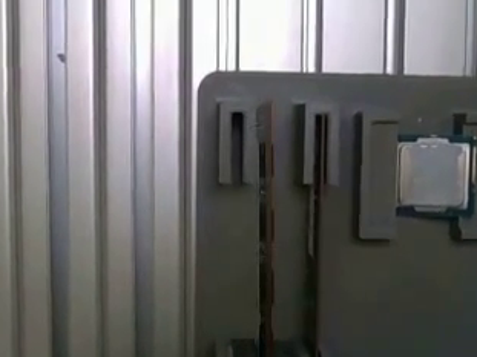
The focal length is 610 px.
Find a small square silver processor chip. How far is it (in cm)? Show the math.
Pixel: (434, 164)
Endpoints: (435, 137), (435, 213)
Apparent span = 213 - 137 = 76 px
Physical span ≈ 3.5 cm
Depth = focal length * physical span / apparent span = 610 * 3.5 / 76 = 28.1 cm
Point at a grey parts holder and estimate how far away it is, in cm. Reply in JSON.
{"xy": [427, 299], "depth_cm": 28.4}
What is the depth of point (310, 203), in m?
0.272
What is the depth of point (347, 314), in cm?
28.3
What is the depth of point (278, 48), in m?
0.281
